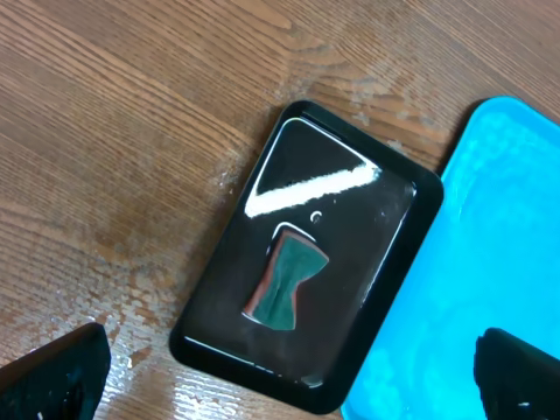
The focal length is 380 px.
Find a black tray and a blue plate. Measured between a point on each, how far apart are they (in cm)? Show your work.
Black tray: pixel (336, 190), depth ~ 40.0 cm
Blue plate: pixel (531, 256), depth ~ 45.8 cm
Offset in the image plane ~ 25.6 cm
Depth offset = 45.8 - 40.0 = 5.8 cm
Distance = sqrt(offset in the image plane**2 + depth offset**2) = sqrt(25.6**2 + 5.8**2) = 26.2 cm
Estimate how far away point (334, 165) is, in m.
0.397
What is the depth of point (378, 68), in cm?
40.3
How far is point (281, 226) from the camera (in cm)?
39.2
